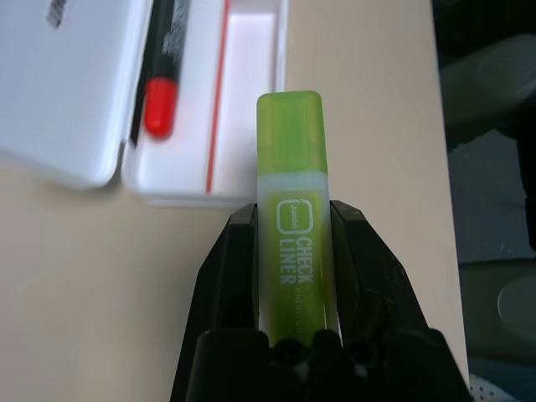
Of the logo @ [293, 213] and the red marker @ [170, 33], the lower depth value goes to the logo.
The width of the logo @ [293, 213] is 0.4 inches.
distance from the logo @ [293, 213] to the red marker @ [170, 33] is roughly 6.1 inches
